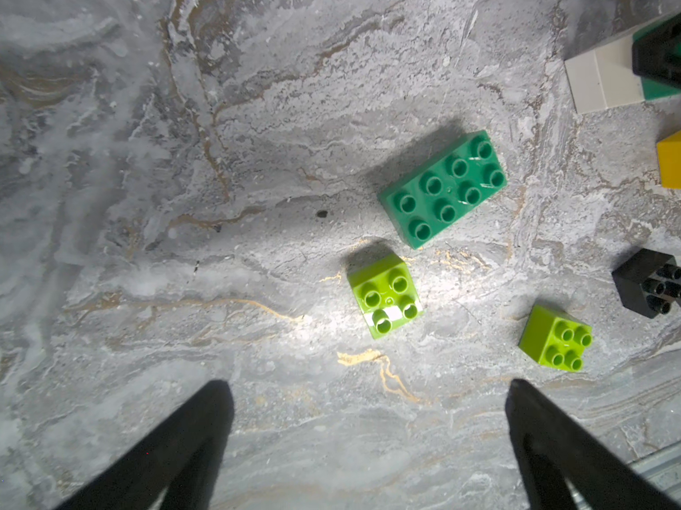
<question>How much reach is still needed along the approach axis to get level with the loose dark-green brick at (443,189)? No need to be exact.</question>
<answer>About 8 cm</answer>
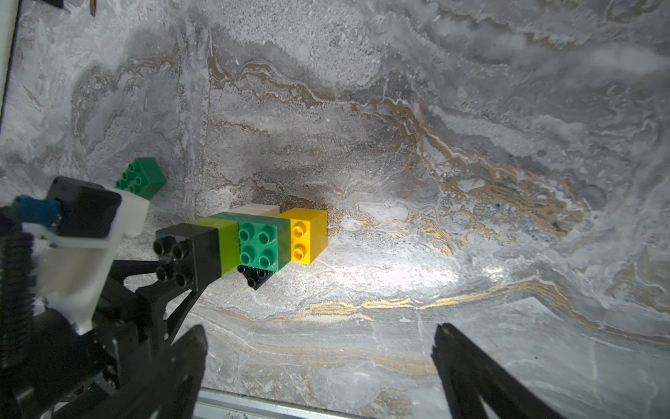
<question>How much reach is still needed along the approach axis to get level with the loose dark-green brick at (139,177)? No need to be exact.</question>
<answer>About 17 cm</answer>
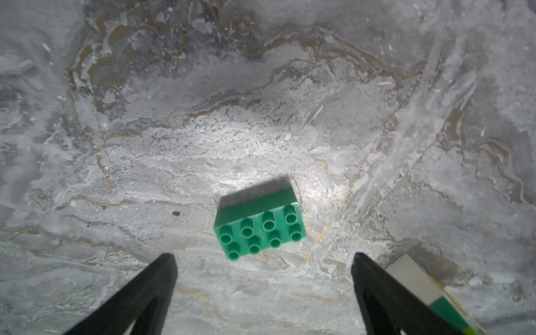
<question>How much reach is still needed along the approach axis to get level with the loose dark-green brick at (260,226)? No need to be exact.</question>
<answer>About 4 cm</answer>
